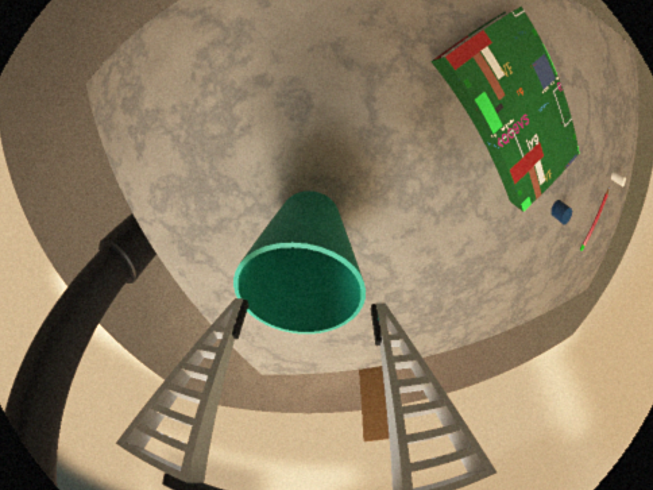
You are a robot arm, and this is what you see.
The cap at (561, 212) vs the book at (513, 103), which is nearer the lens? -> The book
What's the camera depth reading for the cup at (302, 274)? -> About 20.8 cm
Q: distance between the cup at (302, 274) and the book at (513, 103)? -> About 25.6 cm
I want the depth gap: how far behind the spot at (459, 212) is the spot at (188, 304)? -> About 142.3 cm
